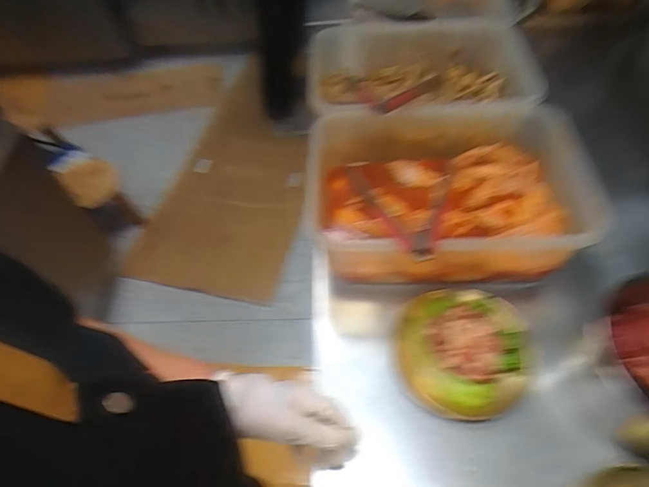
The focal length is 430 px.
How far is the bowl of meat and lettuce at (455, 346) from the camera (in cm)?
52.7
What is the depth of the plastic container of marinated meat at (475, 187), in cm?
59.9
